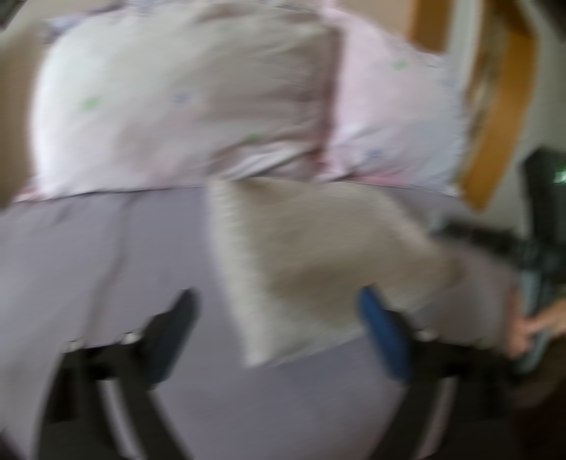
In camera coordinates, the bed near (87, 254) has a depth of seven inches.
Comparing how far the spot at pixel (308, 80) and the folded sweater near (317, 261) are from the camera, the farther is the spot at pixel (308, 80).
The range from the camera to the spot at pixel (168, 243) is eight inches.
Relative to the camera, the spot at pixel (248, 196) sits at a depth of nine inches.
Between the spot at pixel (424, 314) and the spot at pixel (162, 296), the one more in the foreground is the spot at pixel (162, 296).
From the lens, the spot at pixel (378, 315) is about three inches away.
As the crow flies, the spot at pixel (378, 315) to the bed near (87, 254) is ten inches.
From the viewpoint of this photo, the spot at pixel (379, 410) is five inches away.
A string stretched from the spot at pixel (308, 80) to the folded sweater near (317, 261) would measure eleven inches.
